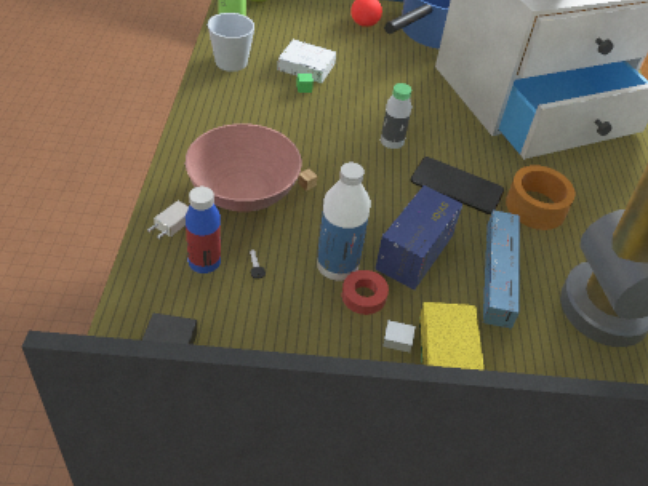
Camera distance of the phone located at column 458, row 184? (in millimetres) Roughly is fine. Digits only.
1161
Does the bottle located at column 397, row 117 or the box located at column 418, row 237 sit farther from the camera?
bottle
Which one is closer up, the spot at pixel column 236, row 187 or the spot at pixel column 600, row 74?
spot at pixel column 236, row 187
Is the separation between the spot at pixel column 415, row 42 and the camera under 610 mm? (yes/no)
No.
From where this photo was taken, how far away is the spot at pixel column 282, row 194? (in millimetres) Roughly is fine. Digits only.
1045
